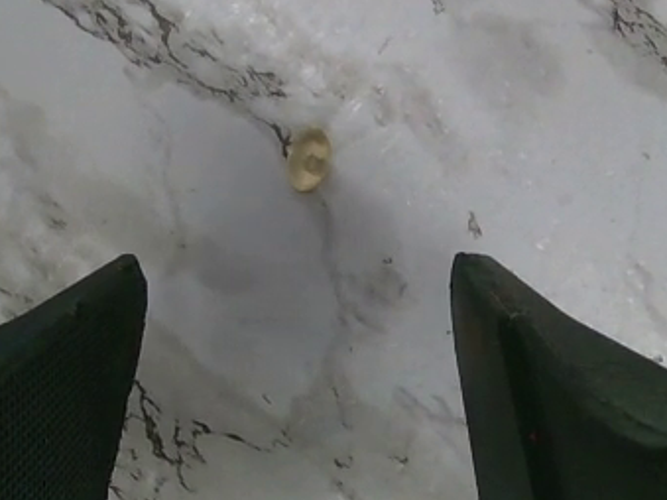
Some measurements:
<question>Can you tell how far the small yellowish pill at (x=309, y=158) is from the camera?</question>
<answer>17.8 cm</answer>
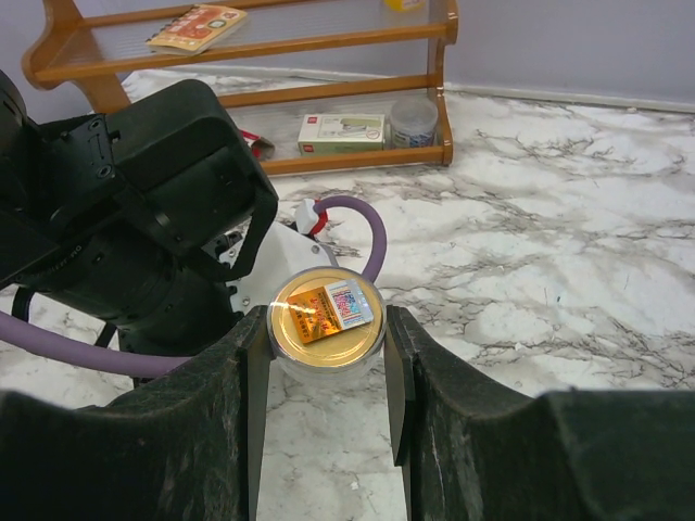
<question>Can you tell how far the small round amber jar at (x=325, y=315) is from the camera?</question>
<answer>13.8 cm</answer>
